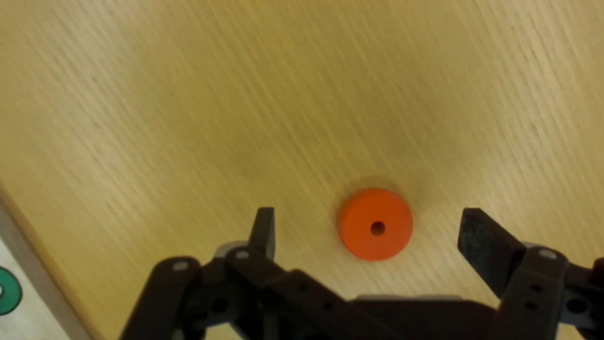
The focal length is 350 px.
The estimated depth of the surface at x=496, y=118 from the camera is 17.1 centimetres.
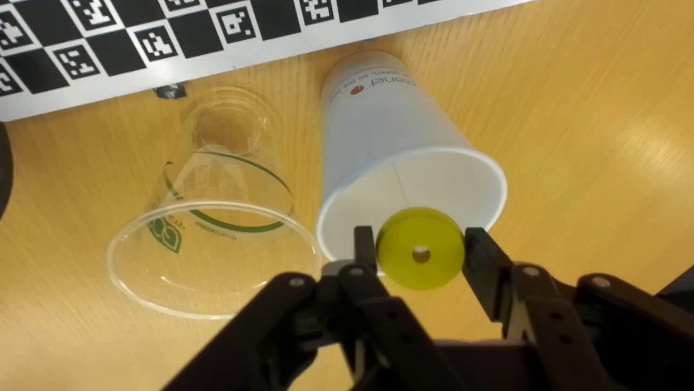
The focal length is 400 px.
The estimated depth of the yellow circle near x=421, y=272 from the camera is 16.2 centimetres.
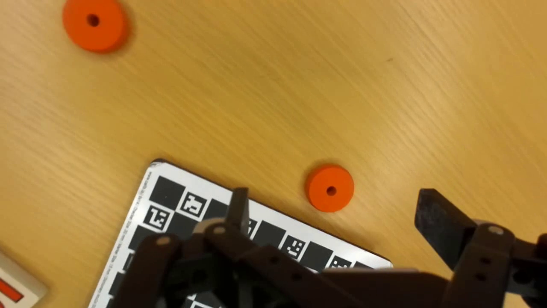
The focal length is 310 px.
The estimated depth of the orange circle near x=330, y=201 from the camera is 23.4 centimetres.
